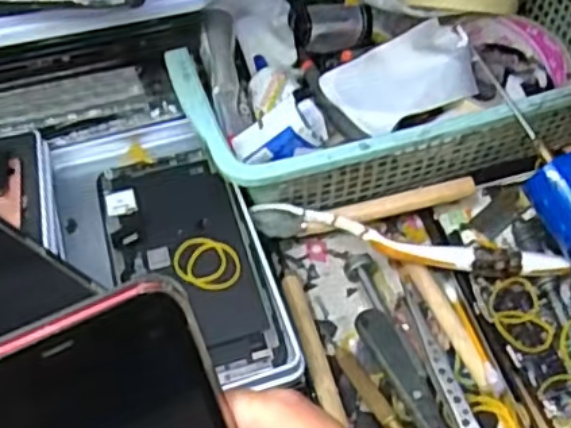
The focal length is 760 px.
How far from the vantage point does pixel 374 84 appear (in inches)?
17.82

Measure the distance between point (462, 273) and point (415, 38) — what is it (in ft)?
0.506

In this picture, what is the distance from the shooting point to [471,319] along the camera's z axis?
1.300 feet

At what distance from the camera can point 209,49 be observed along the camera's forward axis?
46.3 cm

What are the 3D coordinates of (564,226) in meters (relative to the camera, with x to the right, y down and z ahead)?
(0.143, 0.006, 0.379)

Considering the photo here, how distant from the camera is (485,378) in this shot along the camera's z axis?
37.1 cm

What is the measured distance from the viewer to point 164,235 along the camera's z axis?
1.374 ft

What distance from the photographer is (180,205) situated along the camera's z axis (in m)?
0.430

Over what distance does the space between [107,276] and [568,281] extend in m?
0.250

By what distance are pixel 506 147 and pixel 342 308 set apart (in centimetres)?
14.1

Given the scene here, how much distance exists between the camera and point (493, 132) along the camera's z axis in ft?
1.442

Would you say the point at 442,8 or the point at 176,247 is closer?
the point at 176,247

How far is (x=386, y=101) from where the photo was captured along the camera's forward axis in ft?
1.448

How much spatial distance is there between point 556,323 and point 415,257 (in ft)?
0.272

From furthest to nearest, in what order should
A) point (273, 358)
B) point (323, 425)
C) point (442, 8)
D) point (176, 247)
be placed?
point (442, 8) > point (176, 247) > point (273, 358) > point (323, 425)

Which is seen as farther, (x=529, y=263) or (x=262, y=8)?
(x=262, y=8)

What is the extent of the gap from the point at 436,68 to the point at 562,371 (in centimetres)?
18.8

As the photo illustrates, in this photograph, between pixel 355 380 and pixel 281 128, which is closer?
pixel 355 380

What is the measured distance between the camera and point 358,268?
0.422 meters

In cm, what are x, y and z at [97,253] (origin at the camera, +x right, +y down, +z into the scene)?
(-9.9, 2.1, 41.3)

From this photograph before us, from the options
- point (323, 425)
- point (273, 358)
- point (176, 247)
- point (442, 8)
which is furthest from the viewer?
point (442, 8)

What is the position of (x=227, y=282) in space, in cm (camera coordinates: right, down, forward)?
(-3.0, 3.6, 40.1)

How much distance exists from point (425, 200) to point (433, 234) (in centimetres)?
2.0
